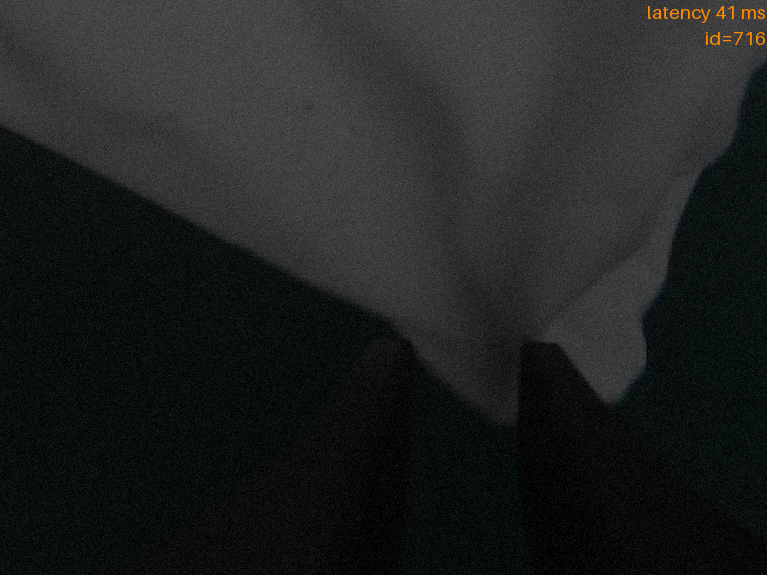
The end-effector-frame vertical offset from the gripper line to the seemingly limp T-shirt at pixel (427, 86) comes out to 4 cm up.
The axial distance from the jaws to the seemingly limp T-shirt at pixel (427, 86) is 5 cm.
